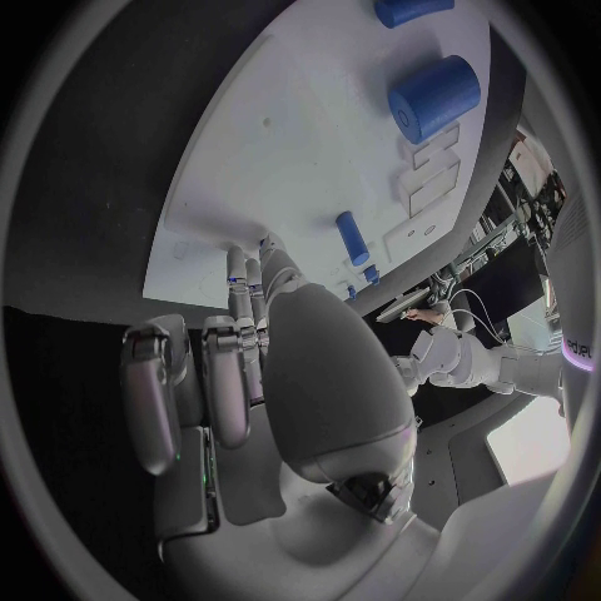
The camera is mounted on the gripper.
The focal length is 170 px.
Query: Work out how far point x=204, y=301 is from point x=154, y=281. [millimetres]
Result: approx 70 millimetres
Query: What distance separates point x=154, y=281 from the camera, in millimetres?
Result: 137 millimetres.
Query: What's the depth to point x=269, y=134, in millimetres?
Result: Roughly 72 millimetres from the viewpoint.
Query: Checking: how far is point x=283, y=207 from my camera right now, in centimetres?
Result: The depth is 11.6 centimetres.
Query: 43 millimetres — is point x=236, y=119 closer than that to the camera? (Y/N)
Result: N.
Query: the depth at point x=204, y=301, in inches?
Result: That's 7.8 inches.
